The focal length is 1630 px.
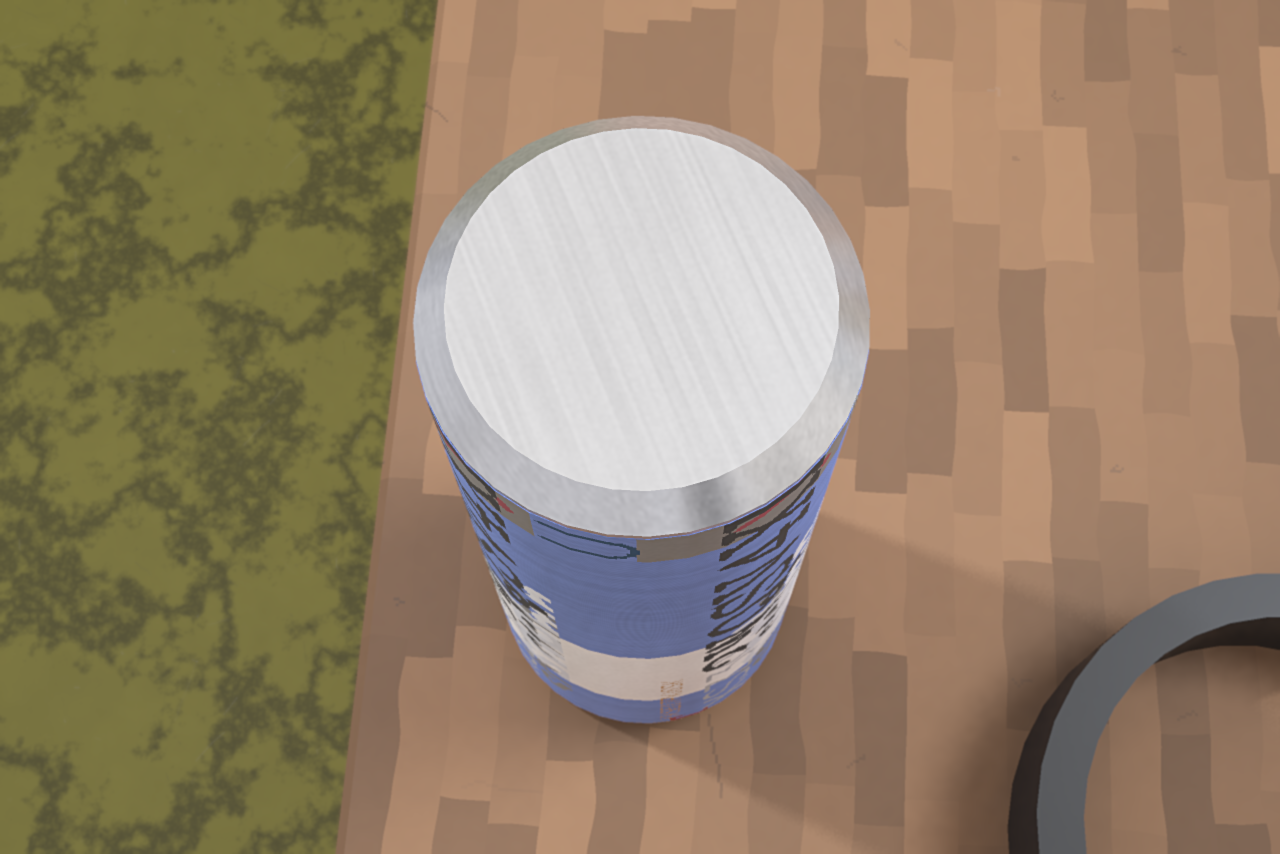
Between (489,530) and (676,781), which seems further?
(676,781)

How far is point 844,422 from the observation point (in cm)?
18.5

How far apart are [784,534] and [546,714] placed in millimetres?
113

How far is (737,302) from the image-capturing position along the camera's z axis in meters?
0.186

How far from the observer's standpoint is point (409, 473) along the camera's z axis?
1.050ft

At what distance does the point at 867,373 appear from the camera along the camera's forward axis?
0.327 meters

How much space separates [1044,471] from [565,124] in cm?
12.2

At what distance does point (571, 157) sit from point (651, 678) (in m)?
0.098

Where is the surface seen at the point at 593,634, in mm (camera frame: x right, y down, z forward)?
(-7, 30, 233)

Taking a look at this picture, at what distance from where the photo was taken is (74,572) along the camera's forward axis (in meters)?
1.056

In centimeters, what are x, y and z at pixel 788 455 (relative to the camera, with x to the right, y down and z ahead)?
(1.6, 0.3, 18.1)

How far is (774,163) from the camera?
19.4cm

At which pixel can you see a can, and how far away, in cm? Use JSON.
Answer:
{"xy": [642, 399], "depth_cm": 18.2}

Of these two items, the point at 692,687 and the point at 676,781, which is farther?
the point at 676,781

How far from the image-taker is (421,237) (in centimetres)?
33.7

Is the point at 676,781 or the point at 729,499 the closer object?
the point at 729,499

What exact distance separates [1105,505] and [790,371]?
154mm

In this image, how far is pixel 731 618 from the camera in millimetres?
233
